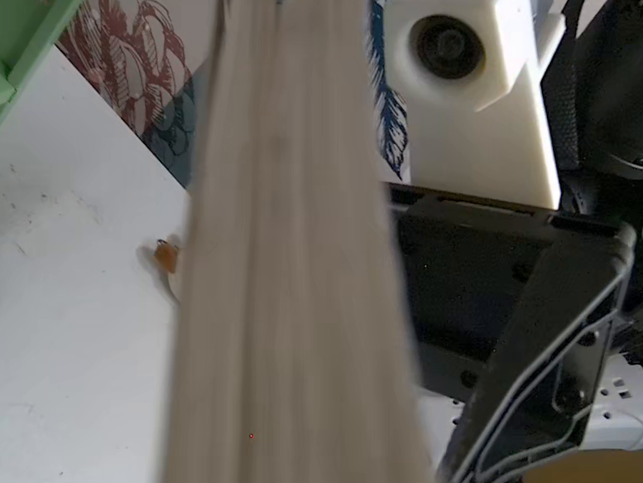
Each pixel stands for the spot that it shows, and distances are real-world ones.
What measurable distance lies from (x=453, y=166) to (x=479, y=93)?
0.044 m

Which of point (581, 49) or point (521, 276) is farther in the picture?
point (581, 49)

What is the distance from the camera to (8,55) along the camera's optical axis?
35.0 centimetres

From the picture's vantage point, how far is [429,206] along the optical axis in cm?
20.3

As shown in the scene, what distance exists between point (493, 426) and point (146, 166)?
1.881 ft

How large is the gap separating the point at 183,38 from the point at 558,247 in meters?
0.592

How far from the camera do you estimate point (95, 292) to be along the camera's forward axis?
0.477 metres

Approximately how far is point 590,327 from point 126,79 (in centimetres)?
66.2

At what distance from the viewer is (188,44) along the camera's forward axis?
26.49 inches

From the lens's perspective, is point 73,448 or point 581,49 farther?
point 73,448

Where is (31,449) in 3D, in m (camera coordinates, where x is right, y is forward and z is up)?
(-0.199, 0.349, -0.132)

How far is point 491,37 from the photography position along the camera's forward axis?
152 millimetres

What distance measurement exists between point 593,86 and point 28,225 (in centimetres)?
41.9

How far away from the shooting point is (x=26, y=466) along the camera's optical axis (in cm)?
34.0

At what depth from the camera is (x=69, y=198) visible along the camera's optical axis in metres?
0.517

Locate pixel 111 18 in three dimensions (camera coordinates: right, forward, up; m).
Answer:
(-0.256, 0.673, 0.246)

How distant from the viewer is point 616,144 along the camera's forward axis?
0.781ft

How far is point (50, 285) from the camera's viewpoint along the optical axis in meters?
0.441

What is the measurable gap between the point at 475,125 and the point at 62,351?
357 mm

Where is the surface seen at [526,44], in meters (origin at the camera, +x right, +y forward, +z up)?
(0.053, 0.161, 0.048)

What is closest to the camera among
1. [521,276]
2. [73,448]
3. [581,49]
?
[521,276]

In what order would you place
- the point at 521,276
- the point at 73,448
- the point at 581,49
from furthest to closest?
the point at 73,448 → the point at 581,49 → the point at 521,276
